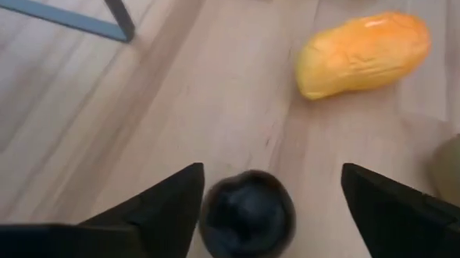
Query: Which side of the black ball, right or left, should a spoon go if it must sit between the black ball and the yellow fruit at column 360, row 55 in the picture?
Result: Right.
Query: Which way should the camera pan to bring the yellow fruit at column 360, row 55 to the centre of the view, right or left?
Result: Right.
